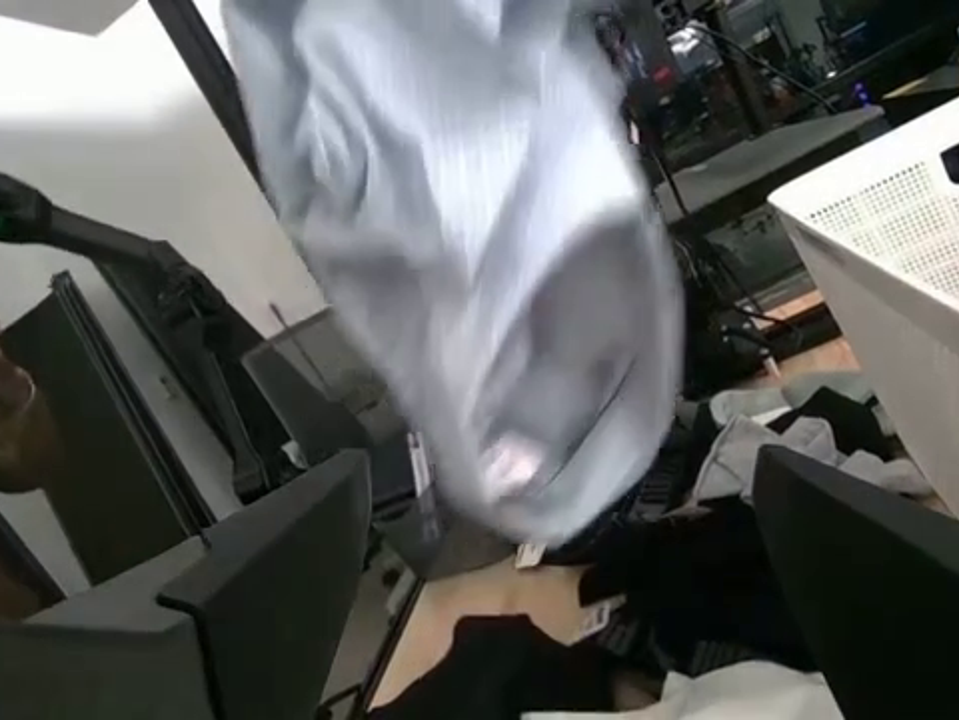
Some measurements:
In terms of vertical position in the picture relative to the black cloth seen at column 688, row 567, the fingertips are further up.
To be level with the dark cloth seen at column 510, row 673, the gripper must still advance 224 mm.
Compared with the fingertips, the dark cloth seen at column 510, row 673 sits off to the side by 12 mm left.
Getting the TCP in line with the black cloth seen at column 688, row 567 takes 110 mm right and 232 mm down.
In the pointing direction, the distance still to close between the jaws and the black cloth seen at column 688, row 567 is 270 mm.
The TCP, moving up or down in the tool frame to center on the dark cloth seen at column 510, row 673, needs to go 279 mm down.
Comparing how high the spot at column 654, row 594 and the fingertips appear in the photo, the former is lower.
